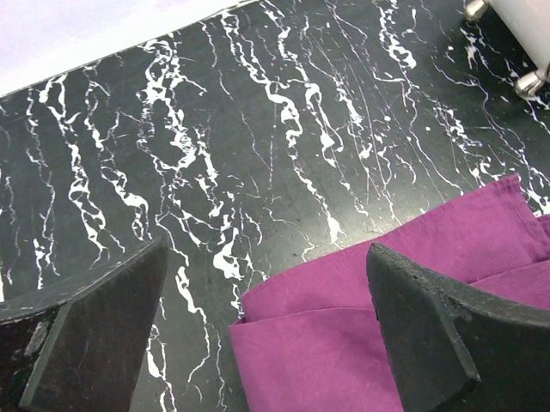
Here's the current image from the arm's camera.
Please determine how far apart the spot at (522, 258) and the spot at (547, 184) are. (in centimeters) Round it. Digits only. 16
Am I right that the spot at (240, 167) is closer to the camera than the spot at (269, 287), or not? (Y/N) N
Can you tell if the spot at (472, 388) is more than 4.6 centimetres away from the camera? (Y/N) Y
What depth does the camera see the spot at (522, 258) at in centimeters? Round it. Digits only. 27
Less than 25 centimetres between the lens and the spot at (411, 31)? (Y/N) N
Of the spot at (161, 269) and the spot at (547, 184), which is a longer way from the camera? spot at (547, 184)
